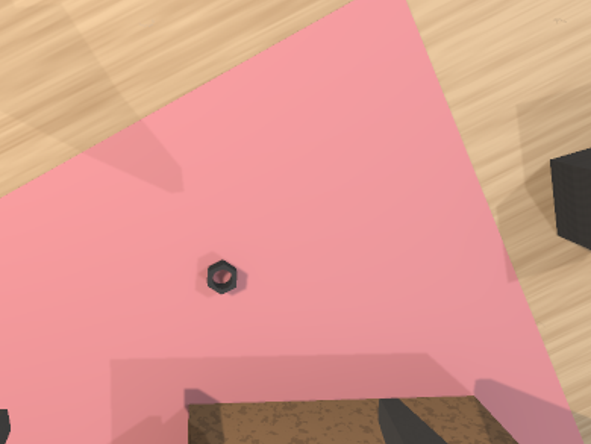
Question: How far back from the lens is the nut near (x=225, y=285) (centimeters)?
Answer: 18.8

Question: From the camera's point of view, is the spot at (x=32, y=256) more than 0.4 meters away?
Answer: No

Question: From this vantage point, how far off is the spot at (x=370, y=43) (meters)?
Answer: 0.180

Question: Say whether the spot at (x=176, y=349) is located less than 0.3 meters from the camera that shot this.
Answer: Yes

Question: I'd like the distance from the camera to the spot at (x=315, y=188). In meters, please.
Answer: 0.189

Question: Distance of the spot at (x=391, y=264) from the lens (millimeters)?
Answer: 203

